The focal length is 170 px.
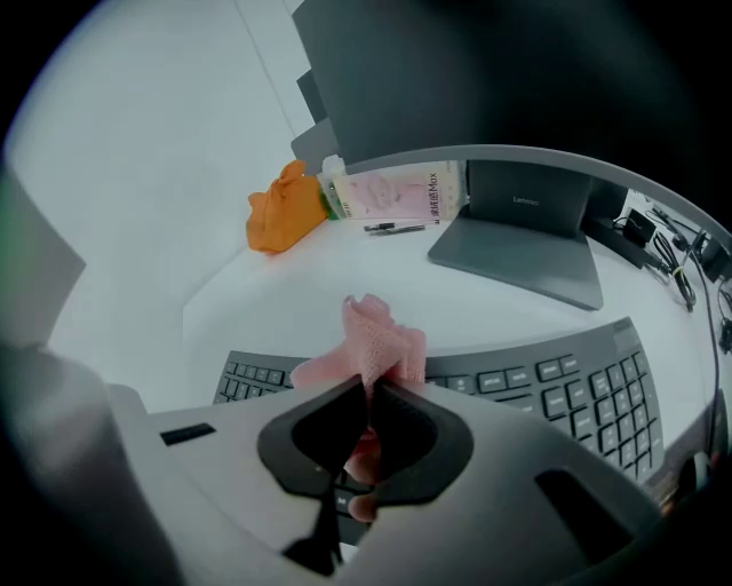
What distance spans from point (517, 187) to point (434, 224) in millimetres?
145

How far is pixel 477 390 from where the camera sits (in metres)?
0.088

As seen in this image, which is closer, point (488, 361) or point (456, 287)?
point (488, 361)

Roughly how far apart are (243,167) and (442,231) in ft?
2.550

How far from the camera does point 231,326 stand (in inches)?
10.06

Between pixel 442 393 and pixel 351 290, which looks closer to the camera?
pixel 442 393

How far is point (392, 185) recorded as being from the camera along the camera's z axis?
0.291 m

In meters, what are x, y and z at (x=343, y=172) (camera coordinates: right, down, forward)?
(-0.052, -0.244, 0.312)

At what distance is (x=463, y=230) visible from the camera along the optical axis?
0.232 meters

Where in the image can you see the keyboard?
(572, 383)

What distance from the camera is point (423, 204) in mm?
286

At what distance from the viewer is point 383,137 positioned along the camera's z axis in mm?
184

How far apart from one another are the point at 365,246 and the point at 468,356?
0.242 meters

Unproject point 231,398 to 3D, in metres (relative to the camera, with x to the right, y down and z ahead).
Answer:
(-0.139, 0.108, 0.131)

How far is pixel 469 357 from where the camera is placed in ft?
0.335

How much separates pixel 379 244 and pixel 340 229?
0.148m

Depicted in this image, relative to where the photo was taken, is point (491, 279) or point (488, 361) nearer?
point (488, 361)

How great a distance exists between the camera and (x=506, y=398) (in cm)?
7.8
